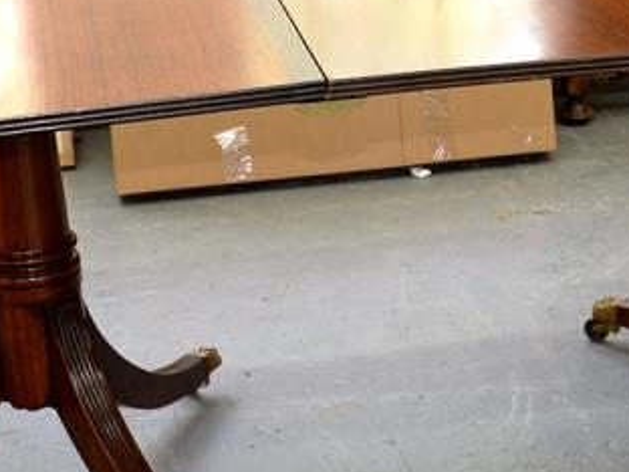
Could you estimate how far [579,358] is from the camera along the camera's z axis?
298 cm

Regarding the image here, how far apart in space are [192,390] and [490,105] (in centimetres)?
117

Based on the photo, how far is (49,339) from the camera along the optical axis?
2.31m

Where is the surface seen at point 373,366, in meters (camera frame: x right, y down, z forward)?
(0.09, 0.20, 2.99)

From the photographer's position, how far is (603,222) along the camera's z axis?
352cm

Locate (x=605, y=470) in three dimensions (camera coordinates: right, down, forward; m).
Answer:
(0.41, 0.33, 2.62)

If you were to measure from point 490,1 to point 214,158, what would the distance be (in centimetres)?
182

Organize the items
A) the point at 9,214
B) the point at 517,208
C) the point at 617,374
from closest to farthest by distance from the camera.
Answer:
the point at 9,214, the point at 617,374, the point at 517,208

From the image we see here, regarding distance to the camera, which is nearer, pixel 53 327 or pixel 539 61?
pixel 539 61

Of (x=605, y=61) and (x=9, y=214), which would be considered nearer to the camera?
(x=605, y=61)

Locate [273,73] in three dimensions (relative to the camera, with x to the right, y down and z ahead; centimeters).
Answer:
(-4, -15, 181)

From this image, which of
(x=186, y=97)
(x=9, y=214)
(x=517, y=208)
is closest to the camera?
(x=186, y=97)

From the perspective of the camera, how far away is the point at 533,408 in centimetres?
282

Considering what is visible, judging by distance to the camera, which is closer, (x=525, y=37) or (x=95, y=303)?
(x=525, y=37)

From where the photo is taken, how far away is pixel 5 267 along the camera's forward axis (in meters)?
2.28

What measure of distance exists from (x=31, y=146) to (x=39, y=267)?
14 centimetres

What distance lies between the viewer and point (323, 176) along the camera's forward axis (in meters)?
3.85

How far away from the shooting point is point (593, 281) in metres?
3.25

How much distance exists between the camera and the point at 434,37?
6.19 feet

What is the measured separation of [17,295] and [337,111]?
159cm

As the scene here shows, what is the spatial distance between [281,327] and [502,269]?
0.44 metres

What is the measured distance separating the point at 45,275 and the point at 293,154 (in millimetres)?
1557

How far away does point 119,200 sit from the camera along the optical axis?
12.4 feet
